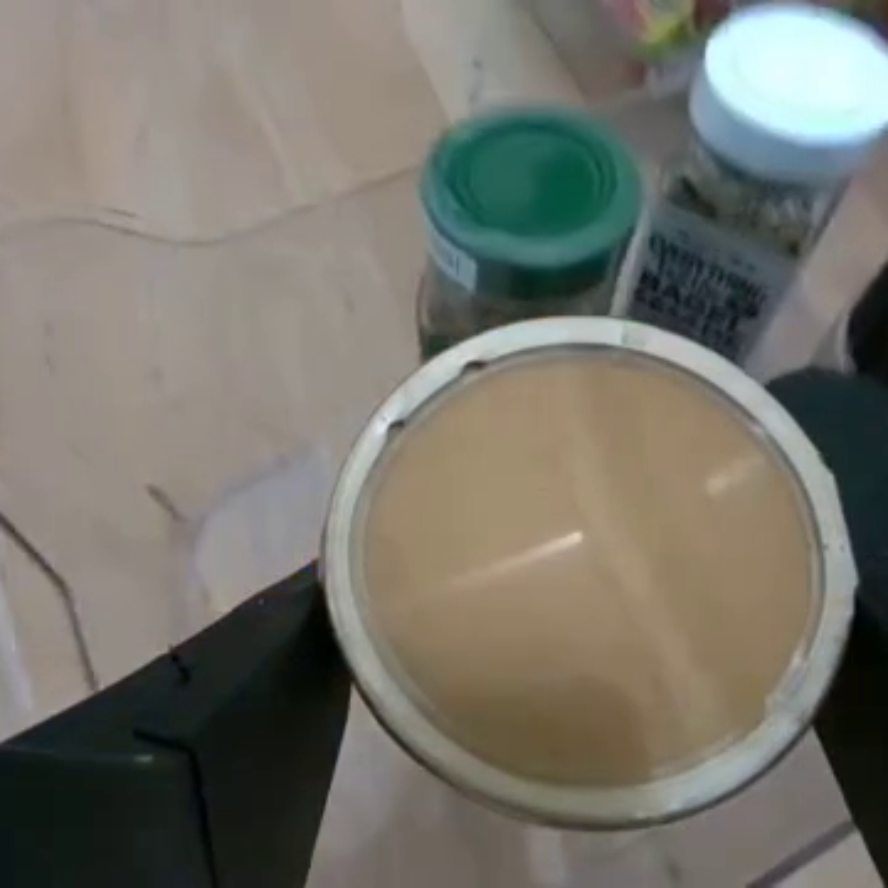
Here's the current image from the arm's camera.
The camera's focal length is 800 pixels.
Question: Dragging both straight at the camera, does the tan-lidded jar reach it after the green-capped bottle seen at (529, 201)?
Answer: No

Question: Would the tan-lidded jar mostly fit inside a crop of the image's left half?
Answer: No

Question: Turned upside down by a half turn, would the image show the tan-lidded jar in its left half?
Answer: Yes

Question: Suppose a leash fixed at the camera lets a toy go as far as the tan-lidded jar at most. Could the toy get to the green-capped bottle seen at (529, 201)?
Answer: No

